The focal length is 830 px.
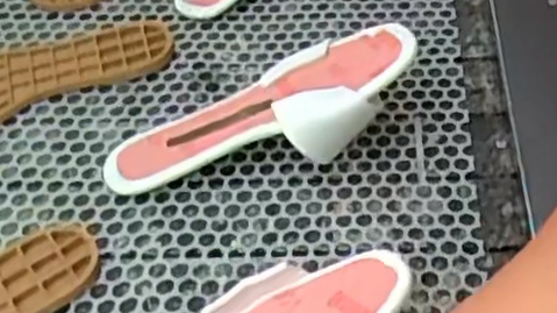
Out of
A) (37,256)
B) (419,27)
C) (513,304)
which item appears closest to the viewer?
(513,304)

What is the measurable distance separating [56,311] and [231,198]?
14.4 cm

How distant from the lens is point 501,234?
605 millimetres

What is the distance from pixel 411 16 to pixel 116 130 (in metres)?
0.284

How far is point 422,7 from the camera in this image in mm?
770

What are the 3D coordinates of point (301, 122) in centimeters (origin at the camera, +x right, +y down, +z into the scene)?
(1.8, -2.6, 62.8)

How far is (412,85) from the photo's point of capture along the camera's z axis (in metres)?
0.707

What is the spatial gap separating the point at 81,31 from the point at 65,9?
0.043m

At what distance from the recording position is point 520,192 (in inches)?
24.73

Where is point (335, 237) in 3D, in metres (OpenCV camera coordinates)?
(0.043, 0.060, 0.620)

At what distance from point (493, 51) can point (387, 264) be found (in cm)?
30.1

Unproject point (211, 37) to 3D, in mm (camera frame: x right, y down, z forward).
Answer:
(-61, -110, 773)

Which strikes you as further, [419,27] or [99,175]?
[419,27]

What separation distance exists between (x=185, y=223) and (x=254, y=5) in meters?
0.256

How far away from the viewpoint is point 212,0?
2.630ft

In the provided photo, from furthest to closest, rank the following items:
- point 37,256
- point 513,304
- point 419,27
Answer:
point 419,27, point 37,256, point 513,304

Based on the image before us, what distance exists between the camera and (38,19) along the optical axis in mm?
809

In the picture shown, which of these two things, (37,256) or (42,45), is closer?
(37,256)

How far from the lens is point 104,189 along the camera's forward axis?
0.669m

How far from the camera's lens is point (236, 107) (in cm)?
67.1

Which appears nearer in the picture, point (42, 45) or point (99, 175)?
point (99, 175)

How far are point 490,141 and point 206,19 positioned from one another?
296mm

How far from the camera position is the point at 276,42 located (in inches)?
30.17
